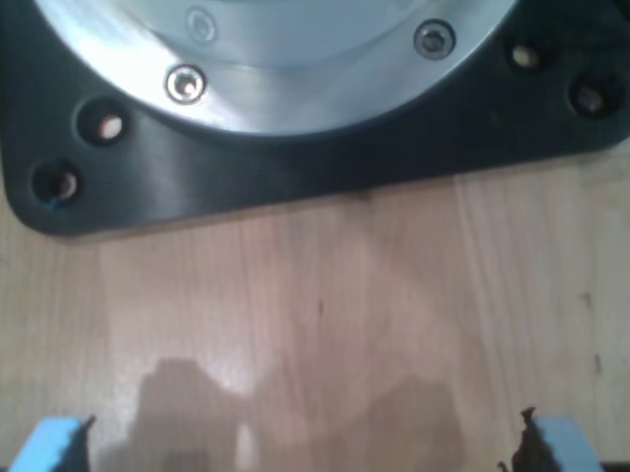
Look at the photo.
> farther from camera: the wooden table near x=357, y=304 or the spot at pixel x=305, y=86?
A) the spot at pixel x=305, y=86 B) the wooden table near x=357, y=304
B
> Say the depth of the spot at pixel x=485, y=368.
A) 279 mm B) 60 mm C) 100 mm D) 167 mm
D
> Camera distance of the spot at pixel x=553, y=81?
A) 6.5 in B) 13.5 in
A
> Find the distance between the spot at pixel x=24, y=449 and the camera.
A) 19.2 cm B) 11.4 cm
B
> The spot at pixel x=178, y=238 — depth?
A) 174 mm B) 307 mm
A
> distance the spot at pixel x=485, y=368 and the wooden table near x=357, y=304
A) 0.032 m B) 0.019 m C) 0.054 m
A
